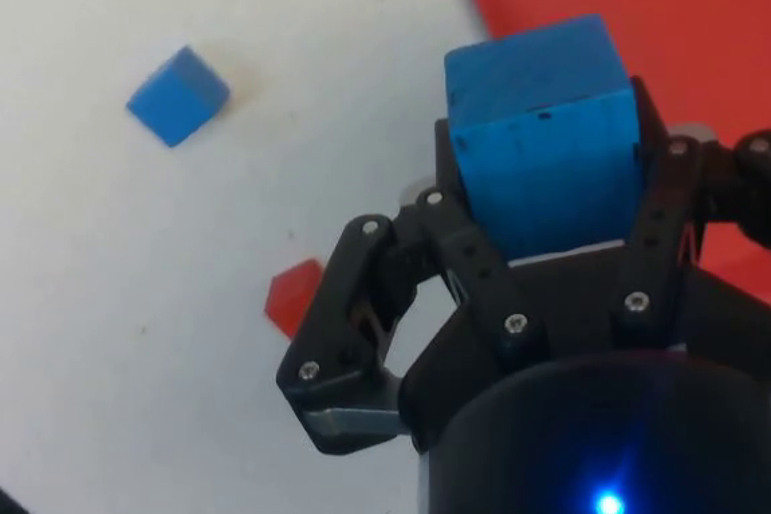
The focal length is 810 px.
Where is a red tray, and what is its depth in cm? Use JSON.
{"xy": [728, 3], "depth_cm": 36.5}
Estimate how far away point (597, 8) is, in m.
0.37
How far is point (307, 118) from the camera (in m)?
0.40
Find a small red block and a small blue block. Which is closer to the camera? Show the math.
Small red block: at (290, 294), depth ~ 43.2 cm
Small blue block: at (183, 94), depth ~ 36.5 cm
Depths: 36.5 < 43.2
Closer: small blue block
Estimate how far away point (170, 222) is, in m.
0.44
